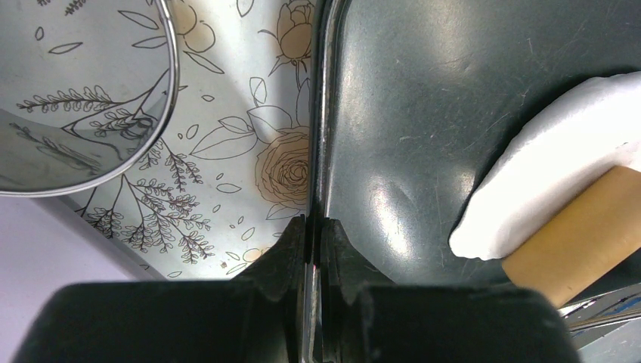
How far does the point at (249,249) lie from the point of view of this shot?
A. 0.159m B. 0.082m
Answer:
A
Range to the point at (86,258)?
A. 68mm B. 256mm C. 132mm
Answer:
C
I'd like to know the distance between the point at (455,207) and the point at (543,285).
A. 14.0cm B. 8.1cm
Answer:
B
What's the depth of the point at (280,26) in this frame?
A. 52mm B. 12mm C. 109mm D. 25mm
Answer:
C
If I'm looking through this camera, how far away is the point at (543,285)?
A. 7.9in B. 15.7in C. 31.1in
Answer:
A
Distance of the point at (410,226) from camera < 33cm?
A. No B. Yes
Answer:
B
